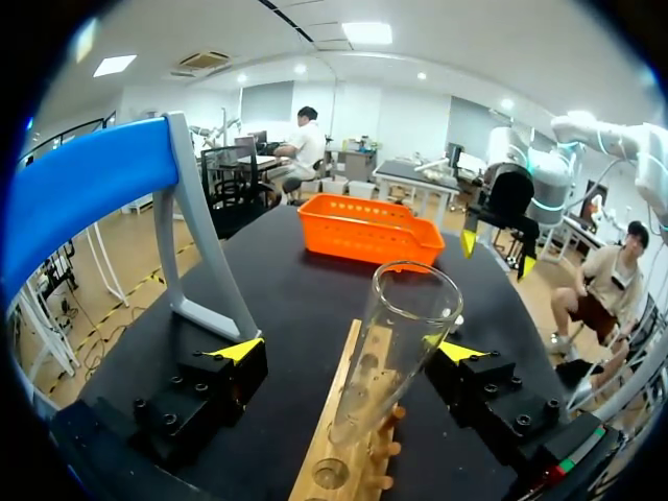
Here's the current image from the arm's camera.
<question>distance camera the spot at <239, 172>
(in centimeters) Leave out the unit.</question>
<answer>155.1</answer>
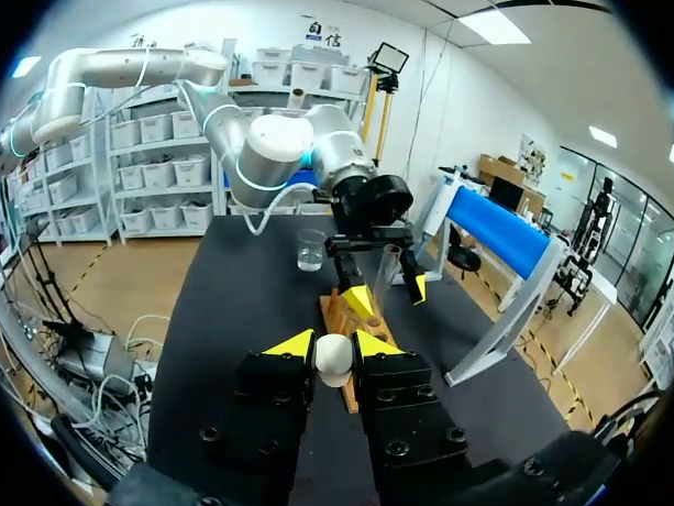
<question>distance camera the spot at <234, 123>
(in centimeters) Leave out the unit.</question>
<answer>37.8</answer>
